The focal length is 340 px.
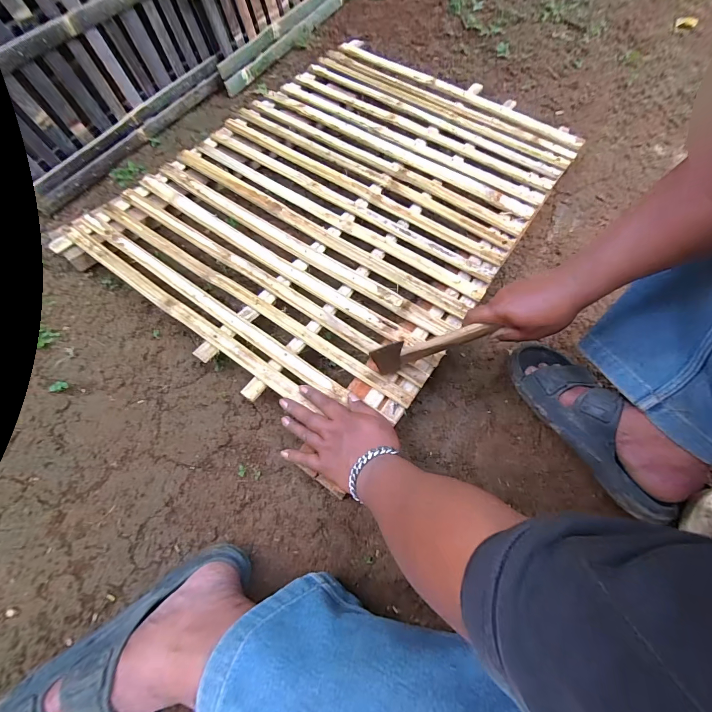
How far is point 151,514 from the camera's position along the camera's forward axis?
1.529ft

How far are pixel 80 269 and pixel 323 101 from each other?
2.078 ft

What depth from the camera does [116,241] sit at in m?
0.601

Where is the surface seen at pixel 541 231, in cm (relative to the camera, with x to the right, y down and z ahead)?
(38.7, -26.0, 71.0)

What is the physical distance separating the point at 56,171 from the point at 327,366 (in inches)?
26.26

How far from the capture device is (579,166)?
793 mm

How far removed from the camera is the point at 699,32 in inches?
41.20

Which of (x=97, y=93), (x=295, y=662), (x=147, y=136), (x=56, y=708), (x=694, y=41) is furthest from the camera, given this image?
(x=694, y=41)

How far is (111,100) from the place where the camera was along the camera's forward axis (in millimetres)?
704

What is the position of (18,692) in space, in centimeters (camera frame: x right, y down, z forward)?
(-32.9, 32.8, 33.2)

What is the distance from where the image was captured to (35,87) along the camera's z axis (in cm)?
60.7

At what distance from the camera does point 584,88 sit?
920 mm

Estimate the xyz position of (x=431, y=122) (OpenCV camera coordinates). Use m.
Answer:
(0.170, -0.527, 0.767)

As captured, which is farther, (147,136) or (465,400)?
(147,136)

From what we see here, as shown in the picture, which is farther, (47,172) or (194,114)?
(194,114)

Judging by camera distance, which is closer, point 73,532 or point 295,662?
point 295,662

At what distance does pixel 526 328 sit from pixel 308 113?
70.0 cm

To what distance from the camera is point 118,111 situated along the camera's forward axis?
721mm

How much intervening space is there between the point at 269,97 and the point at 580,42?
3.084 ft

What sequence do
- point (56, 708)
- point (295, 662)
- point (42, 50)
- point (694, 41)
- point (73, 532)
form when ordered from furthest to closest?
point (694, 41)
point (42, 50)
point (73, 532)
point (56, 708)
point (295, 662)

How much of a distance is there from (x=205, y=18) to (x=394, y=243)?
732 mm

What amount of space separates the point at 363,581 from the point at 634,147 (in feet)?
3.654

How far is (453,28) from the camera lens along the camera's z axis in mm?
1034
